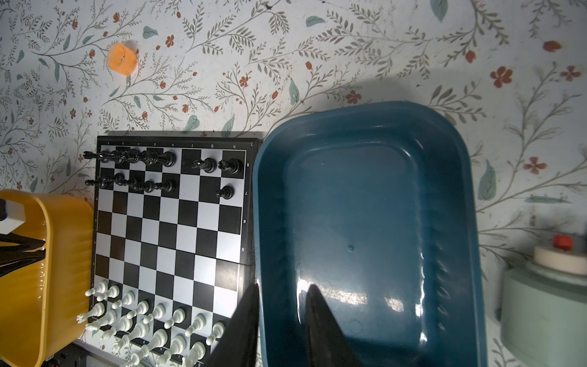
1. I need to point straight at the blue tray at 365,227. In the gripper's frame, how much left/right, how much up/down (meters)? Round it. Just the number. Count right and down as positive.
(0.09, 0.05)
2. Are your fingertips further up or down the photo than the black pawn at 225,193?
down
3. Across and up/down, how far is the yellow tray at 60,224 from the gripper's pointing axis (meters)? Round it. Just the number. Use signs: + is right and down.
(-0.32, 0.10)
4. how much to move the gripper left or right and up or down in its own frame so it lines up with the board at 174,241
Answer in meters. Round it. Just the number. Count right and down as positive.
(-0.14, 0.11)
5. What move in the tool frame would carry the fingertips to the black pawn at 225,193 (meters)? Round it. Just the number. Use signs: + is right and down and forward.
(-0.06, 0.03, 0.15)
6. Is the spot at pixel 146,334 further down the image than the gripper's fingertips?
yes
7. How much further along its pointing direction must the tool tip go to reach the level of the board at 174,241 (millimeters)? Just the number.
152
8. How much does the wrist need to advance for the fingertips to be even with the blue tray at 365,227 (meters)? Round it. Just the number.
0.11
